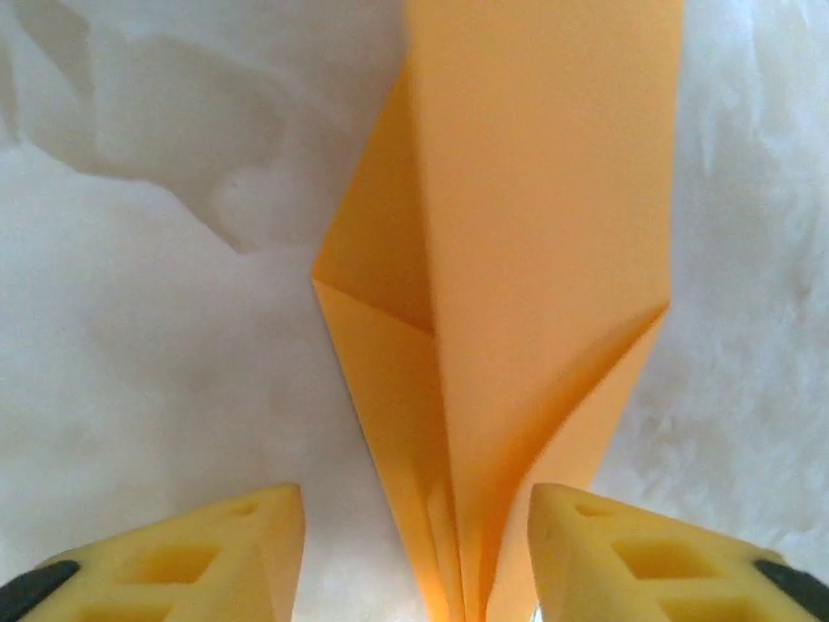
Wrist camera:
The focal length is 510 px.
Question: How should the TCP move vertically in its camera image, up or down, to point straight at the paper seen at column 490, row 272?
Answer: up

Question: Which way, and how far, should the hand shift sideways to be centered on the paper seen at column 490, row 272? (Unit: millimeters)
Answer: 16 to the right

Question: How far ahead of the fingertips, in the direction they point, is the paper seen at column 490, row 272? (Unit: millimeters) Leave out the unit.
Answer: 36

